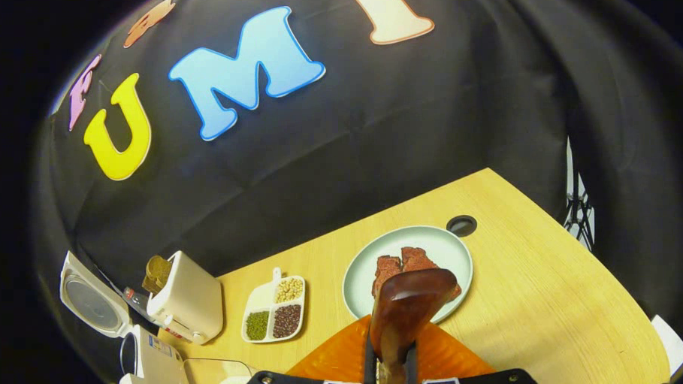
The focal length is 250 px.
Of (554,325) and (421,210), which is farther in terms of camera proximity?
(421,210)

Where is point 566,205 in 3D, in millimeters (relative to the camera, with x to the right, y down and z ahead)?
(701, 25, 518)

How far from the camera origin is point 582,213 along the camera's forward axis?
0.49 m

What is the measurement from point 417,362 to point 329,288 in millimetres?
344

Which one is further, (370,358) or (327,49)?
(327,49)

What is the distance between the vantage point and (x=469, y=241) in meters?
0.33

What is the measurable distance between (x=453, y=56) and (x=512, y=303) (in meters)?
0.60

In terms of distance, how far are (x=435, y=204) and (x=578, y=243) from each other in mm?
289

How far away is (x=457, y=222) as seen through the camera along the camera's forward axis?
378 mm

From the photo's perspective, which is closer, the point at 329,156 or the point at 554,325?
the point at 554,325

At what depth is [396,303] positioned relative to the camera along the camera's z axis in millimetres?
74

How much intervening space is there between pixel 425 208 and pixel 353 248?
0.17m

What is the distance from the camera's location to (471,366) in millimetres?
65

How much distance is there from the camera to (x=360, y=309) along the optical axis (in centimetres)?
31.2

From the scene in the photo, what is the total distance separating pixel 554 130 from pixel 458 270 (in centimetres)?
50.2

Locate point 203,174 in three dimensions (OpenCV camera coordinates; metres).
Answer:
(-0.380, -0.063, 0.584)

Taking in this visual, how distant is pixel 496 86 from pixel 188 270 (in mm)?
907

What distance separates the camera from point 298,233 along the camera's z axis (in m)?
0.67

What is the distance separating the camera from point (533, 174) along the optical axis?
1.634 ft

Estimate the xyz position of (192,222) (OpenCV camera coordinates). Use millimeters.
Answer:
(-462, 86, 631)

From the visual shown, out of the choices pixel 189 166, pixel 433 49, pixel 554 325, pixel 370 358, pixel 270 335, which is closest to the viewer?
pixel 370 358

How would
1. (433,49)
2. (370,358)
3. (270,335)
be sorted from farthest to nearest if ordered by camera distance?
1. (433,49)
2. (270,335)
3. (370,358)

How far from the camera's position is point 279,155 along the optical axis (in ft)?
1.91
